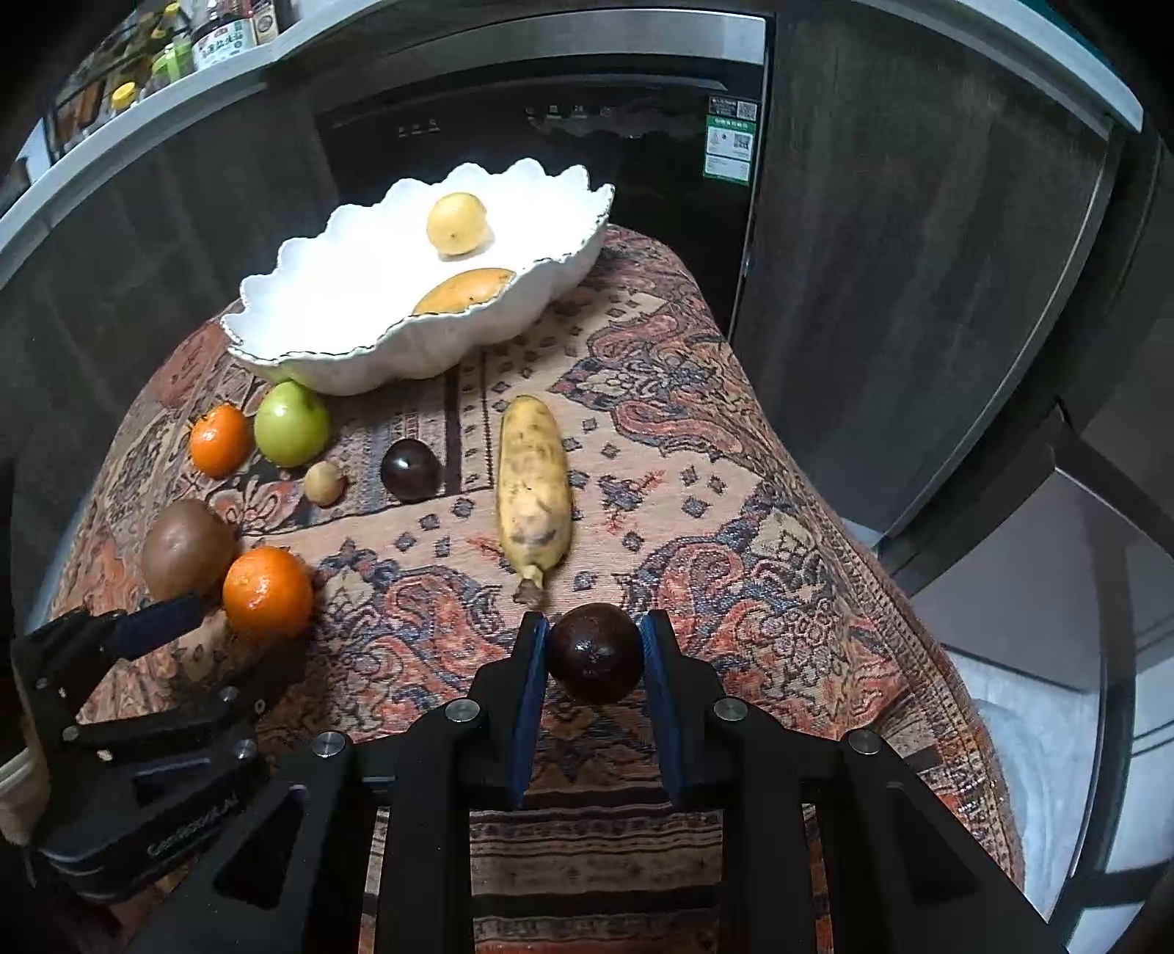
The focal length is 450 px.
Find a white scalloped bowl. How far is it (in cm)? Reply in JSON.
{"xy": [352, 366], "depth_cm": 19.1}
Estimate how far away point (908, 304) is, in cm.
33.5
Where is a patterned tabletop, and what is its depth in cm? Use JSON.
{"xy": [734, 470], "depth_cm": 20.3}
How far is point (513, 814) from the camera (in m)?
0.13
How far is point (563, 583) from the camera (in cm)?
17.9
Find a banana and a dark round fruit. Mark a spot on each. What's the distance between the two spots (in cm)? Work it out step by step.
Banana: at (533, 487), depth: about 17.6 cm
Dark round fruit: at (596, 652), depth: about 10.5 cm
Difference in the image plane: about 4.9 cm
Depth difference = 17.6 - 10.5 = 7.1 cm
Distance = sqrt(difference in the image plane^2 + depth difference^2) = sqrt(4.9^2 + 7.1^2) = 8.6 cm
